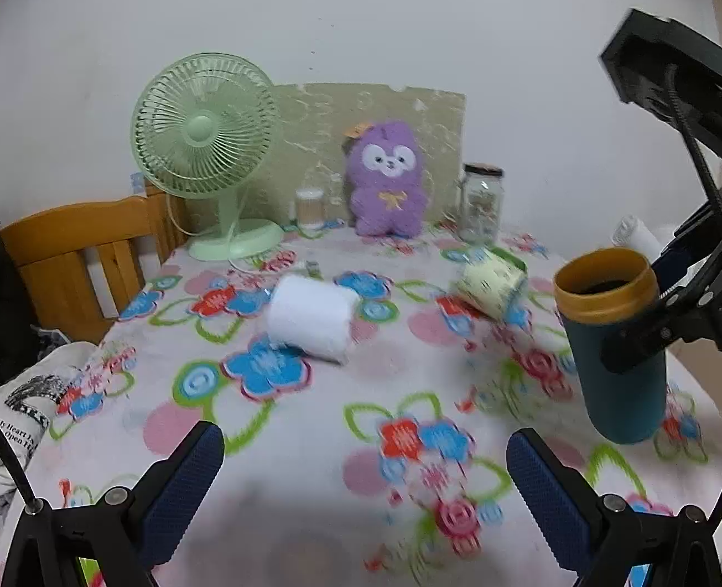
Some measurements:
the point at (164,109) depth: 0.355 m
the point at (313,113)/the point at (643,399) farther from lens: The point at (313,113)
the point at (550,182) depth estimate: 0.688 m
